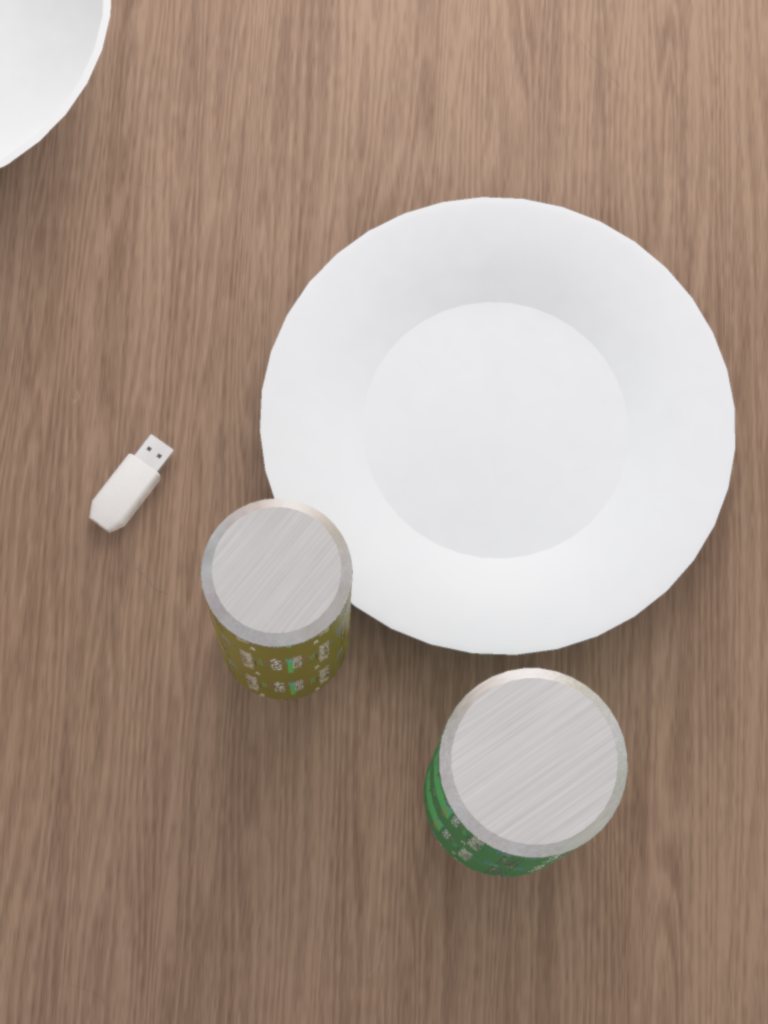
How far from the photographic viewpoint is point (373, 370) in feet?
2.77

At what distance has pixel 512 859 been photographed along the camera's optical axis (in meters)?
0.70

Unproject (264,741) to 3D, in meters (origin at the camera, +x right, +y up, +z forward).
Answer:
(-0.049, -0.094, 0.809)

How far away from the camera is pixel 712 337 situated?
0.84 metres

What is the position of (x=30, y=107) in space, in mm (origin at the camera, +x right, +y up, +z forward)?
(-153, 175, 857)

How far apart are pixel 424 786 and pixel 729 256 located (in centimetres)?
26.9

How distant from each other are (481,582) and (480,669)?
0.04 m

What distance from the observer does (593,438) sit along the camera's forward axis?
0.84 meters

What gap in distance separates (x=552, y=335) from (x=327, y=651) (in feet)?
0.64

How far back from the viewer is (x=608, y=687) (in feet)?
2.69

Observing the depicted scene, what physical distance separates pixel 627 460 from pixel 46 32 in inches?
12.44

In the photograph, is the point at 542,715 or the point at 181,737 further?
the point at 181,737

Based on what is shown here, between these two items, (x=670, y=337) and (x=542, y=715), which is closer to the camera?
(x=542, y=715)

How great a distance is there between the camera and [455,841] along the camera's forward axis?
0.74m

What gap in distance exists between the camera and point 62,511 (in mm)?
830

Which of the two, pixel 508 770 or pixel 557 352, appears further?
pixel 557 352

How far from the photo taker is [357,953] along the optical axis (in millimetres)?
790
